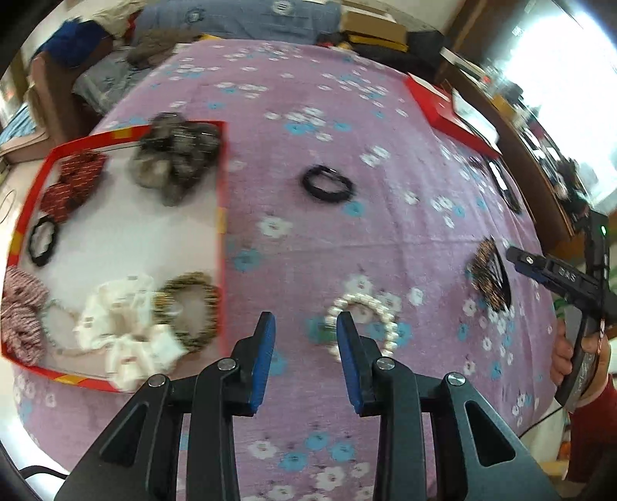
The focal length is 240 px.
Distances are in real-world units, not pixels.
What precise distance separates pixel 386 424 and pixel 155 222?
0.731ft

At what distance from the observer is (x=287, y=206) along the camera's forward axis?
0.755ft

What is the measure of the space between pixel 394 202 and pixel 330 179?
0.083 m

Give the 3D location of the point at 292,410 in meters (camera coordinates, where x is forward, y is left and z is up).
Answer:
(0.157, 0.011, -0.119)

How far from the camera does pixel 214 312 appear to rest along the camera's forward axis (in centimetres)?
15.2

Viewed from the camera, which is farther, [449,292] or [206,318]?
[449,292]

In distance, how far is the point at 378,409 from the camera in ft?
0.205

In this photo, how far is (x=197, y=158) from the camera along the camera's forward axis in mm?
178

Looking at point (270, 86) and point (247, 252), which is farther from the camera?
point (270, 86)

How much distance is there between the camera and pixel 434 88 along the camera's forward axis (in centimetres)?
45.7

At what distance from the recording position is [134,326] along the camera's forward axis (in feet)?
0.421

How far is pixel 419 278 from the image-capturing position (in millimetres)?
235

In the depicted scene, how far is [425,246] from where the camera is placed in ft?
0.834

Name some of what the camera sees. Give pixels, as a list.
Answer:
- pearl bracelet (364,322)
- black hair tie (328,188)
- red-rimmed tray (222,216)

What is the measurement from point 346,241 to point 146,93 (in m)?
0.412

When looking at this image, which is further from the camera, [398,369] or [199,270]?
[199,270]

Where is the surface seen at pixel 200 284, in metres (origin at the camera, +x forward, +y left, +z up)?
(0.166, 0.081, -0.020)

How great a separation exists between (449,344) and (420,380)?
189 mm
